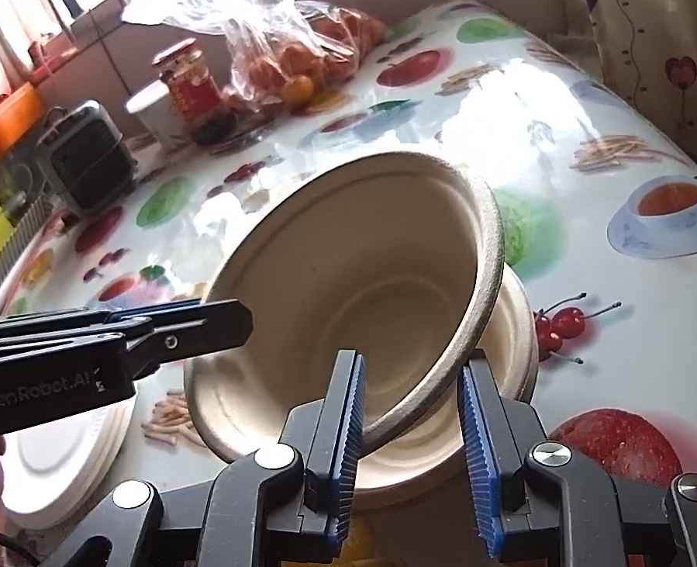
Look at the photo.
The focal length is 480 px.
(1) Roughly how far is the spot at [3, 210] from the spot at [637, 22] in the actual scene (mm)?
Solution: 1009 millimetres
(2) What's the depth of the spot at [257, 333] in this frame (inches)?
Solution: 7.9 inches
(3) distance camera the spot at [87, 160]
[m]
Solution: 0.559 metres
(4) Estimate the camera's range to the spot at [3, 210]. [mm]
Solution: 679 millimetres
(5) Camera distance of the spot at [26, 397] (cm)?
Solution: 10.0 centimetres
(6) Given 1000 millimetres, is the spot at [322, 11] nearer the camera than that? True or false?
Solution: True
